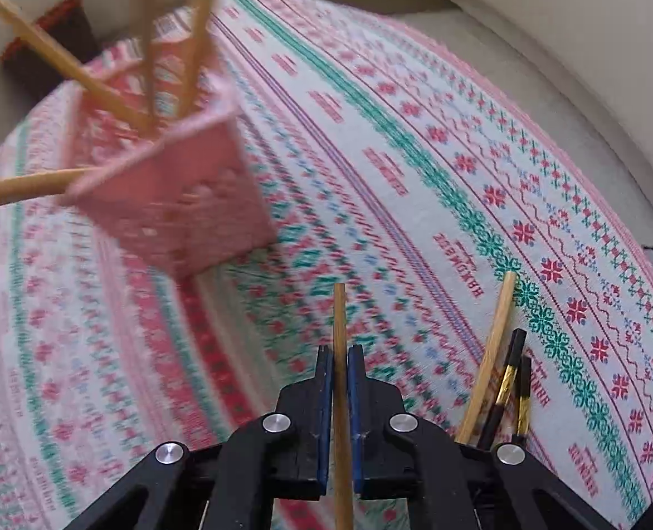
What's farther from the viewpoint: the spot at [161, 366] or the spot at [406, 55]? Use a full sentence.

Of the spot at [161, 366] and the spot at [406, 55], the one farther from the camera is the spot at [406, 55].

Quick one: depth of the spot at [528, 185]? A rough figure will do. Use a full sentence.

The distance from the camera to the spot at [528, 185] is 19 cm.

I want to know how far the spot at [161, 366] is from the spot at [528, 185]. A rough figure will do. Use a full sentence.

As the crow flies, the spot at [161, 366] to the spot at [528, 185] is 25 cm.

